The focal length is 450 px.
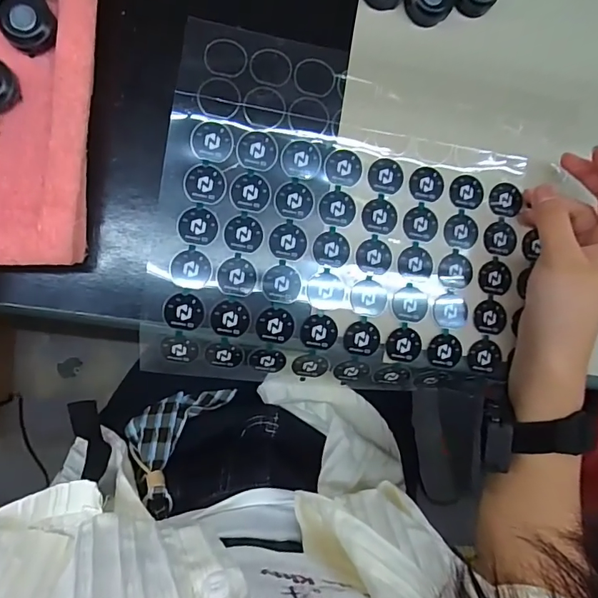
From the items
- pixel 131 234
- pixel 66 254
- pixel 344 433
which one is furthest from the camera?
pixel 344 433

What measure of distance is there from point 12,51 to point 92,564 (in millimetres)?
283

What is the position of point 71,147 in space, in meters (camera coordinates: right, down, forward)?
(-0.128, -0.085, 0.246)

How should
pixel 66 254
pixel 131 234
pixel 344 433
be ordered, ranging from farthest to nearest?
pixel 344 433
pixel 131 234
pixel 66 254

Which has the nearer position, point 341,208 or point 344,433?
point 341,208

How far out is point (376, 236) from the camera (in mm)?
303

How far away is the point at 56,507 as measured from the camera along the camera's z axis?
0.945 feet

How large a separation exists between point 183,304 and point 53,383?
0.827 m

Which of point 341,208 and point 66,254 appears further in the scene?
point 341,208

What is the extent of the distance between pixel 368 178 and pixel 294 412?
0.738ft

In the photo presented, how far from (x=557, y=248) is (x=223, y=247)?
199 mm

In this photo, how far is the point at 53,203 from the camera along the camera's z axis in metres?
0.245

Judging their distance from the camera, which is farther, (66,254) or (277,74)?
(277,74)

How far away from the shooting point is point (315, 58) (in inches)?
11.58

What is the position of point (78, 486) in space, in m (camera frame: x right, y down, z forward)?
(-0.145, 0.123, 0.294)

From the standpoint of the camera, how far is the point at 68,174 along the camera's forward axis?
247mm

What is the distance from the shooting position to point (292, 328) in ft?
0.962

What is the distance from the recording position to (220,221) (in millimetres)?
286

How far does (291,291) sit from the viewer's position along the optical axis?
292 mm

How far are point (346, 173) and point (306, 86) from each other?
0.062 m

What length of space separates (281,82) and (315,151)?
48 millimetres

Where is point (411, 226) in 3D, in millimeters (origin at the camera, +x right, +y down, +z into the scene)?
(76, -49, 308)

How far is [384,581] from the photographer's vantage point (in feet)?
0.722
